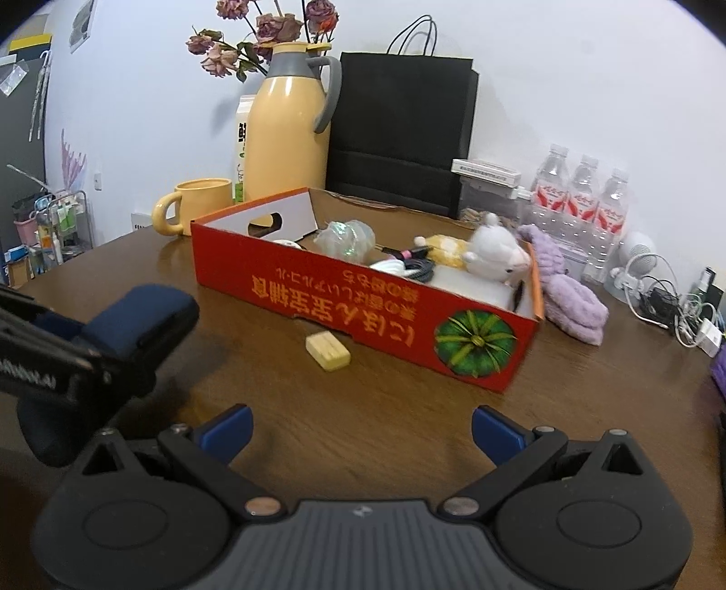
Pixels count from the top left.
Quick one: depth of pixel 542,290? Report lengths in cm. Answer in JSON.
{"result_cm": 39}
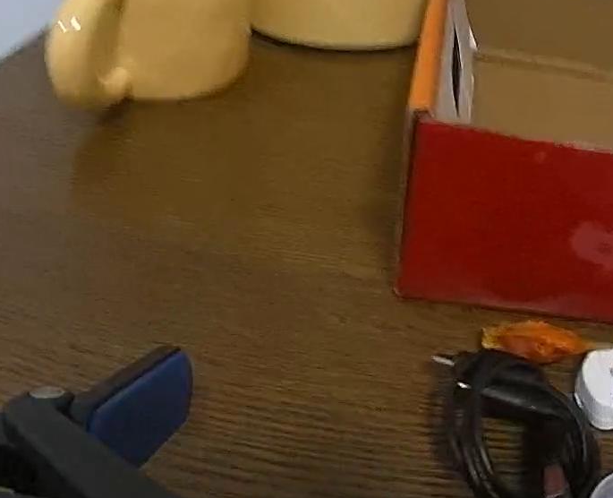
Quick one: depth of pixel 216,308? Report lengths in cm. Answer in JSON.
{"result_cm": 23}
